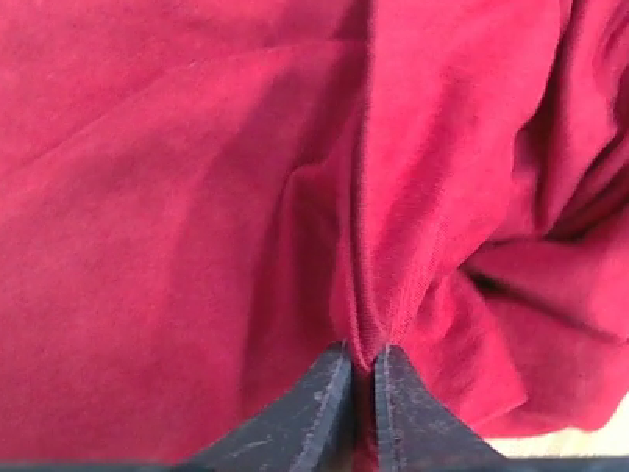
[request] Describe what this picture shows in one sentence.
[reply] Dark gripper fingers at the bottom of the view are pinching a fold of red fabric, with a small patch of pale surface visible at the lower right.
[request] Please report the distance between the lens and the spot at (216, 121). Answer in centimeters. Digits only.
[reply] 20.2
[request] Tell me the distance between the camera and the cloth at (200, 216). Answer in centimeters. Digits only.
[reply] 20.3
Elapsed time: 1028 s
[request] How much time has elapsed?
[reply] 1028 seconds
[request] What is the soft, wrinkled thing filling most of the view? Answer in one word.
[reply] Fabric
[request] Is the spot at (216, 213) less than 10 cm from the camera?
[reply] no
